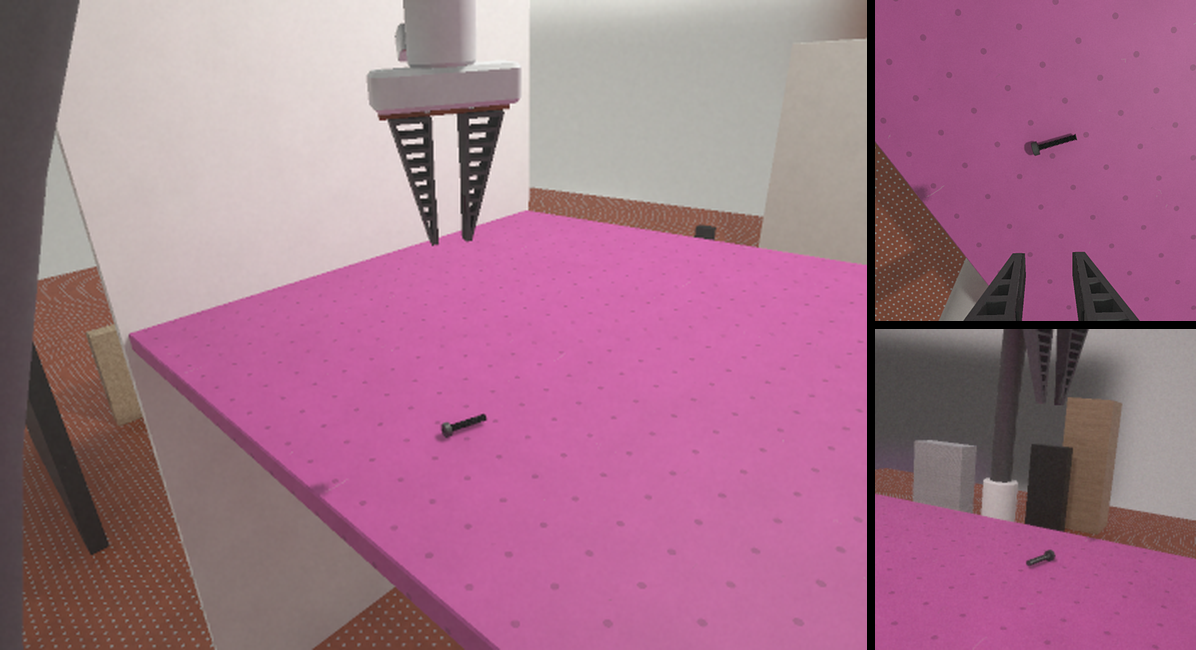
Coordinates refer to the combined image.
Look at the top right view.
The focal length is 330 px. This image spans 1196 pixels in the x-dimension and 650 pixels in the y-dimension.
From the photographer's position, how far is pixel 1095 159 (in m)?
0.364

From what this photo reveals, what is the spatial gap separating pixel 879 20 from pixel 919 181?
0.170m

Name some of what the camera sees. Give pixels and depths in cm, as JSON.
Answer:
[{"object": "bolt", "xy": [1051, 144], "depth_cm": 35.0}]

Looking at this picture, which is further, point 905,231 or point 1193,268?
point 905,231

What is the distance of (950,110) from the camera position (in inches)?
13.96

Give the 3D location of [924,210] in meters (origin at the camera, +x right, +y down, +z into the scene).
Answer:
(-0.442, 0.200, 1.329)

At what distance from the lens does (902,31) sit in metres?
0.337

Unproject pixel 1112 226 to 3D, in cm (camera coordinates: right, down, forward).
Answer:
(9.1, 7.8, 38.2)

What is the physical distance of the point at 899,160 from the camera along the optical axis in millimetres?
369

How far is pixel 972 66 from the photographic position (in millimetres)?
343

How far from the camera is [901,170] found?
0.372 m

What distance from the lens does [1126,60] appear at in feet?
1.108

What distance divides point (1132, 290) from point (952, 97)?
31.4 cm

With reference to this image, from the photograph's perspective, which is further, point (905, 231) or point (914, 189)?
point (905, 231)

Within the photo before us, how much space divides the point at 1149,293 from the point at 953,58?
35.8 cm

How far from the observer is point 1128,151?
0.361m

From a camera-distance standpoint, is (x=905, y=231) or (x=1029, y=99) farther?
(x=905, y=231)

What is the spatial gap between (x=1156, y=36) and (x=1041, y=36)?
11.7 centimetres
